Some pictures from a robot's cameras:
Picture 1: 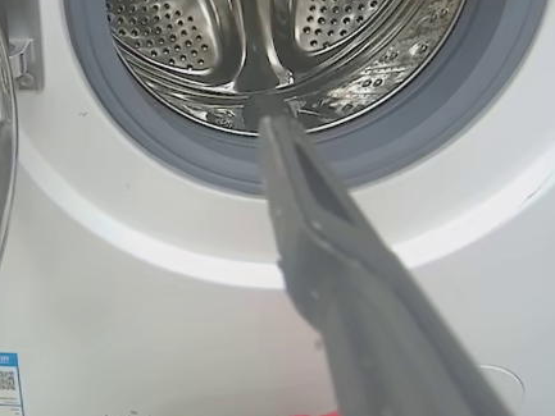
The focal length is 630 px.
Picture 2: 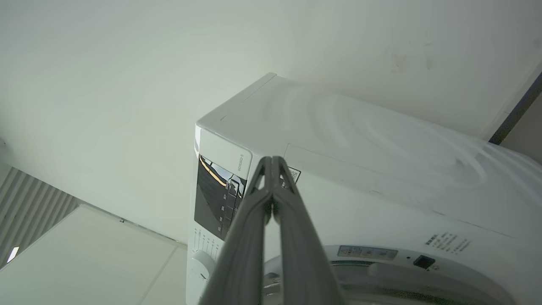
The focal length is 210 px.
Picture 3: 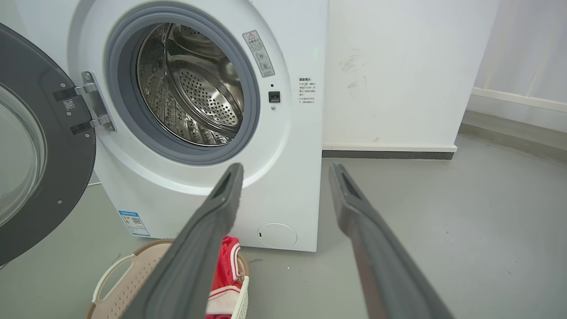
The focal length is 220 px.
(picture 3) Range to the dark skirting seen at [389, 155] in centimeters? Depth: 109.7 cm.
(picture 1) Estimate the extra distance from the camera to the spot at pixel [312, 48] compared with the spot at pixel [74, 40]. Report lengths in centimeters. About 43.6 cm further away.
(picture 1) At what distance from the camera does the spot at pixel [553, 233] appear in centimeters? That's 56.3 cm.
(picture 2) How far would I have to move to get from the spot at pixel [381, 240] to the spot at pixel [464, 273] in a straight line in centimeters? approx 12.4 cm
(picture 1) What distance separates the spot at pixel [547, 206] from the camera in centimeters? Its depth is about 54.6 cm.
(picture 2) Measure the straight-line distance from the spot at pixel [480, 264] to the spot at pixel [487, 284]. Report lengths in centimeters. The distance is about 4.7 cm.
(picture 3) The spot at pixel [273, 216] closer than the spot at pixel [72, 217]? yes
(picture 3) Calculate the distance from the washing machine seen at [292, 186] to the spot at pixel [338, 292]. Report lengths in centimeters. 31.5 cm or so.
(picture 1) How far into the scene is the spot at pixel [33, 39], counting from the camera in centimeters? I'd estimate 42.3 cm.
